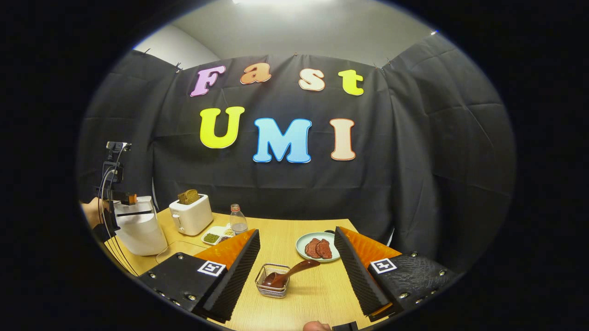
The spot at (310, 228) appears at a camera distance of 0.673 m.
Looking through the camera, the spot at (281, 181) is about 0.893 m away.
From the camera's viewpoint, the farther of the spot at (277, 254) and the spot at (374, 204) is the spot at (374, 204).
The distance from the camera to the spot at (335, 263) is 0.392 m.
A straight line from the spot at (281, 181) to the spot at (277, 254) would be 0.507 m long.
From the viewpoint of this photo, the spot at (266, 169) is 0.897 m away.
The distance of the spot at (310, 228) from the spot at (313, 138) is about 0.578 m.
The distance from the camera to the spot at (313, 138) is 0.889 m.
